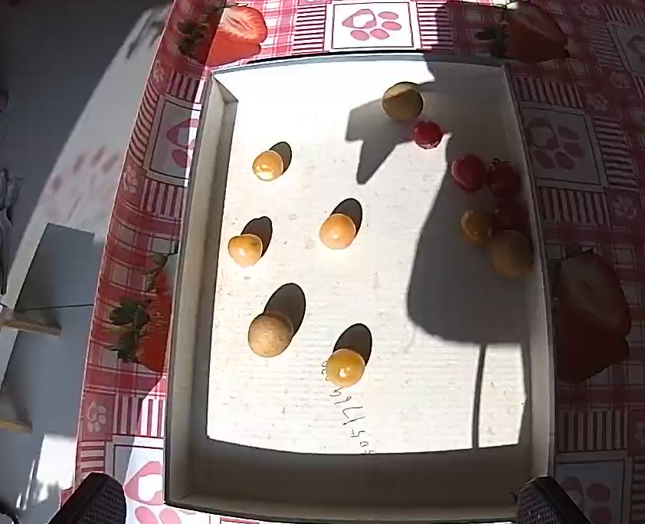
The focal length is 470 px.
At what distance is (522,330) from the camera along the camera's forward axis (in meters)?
0.258

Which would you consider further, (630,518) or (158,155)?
(158,155)

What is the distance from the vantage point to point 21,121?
3.929ft

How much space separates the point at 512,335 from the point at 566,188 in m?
0.114

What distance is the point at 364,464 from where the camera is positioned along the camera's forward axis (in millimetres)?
245

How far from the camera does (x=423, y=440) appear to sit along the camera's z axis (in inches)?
9.65

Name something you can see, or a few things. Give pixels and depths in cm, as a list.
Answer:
- white tray (192, 294): 28.4 cm

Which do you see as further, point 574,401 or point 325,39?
point 325,39

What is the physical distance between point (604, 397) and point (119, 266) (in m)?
0.308

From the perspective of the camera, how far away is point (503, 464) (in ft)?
0.768

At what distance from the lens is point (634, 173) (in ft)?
0.939

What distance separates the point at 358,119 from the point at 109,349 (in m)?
0.224

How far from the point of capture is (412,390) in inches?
10.06

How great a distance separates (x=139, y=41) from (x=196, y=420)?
129.0 cm

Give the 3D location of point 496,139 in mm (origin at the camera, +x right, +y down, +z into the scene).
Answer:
(118, -87, 305)

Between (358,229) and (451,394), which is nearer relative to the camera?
(451,394)

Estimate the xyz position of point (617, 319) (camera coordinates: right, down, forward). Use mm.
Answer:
(186, 29, 255)

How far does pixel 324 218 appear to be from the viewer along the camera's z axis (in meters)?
0.300
